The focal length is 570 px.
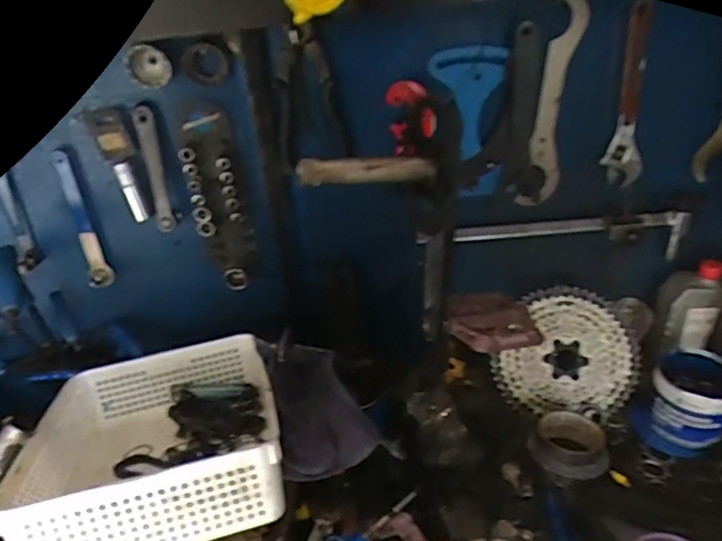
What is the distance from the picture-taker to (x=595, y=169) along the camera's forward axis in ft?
2.652

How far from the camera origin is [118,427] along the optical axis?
29.38 inches

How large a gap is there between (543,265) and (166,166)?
55.7 cm

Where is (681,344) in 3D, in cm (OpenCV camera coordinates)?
(49.3, 11.4, 87.3)

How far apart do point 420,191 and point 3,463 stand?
49.9cm

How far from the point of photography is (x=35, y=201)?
0.763 meters

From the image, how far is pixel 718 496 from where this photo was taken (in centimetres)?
69.3

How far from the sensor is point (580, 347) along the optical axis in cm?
80.1

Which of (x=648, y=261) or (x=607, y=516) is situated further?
(x=648, y=261)

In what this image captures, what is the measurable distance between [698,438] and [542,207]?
1.214 ft

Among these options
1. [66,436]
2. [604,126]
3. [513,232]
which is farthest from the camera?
[513,232]

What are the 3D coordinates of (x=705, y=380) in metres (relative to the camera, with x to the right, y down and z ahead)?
(0.482, 0.154, 0.794)

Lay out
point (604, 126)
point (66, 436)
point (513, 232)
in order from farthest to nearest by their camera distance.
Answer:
point (513, 232) → point (604, 126) → point (66, 436)

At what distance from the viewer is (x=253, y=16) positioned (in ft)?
1.529

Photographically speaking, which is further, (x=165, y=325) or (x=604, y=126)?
(x=165, y=325)

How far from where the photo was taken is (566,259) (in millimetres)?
846

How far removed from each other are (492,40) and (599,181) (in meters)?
0.259

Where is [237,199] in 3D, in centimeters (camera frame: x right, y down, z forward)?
(-16.2, -9.3, 74.5)

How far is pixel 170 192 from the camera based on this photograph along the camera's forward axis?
769mm

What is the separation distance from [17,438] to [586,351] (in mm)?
707

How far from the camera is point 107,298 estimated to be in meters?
0.813

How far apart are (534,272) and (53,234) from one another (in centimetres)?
69.7

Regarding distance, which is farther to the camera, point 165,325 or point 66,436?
point 165,325
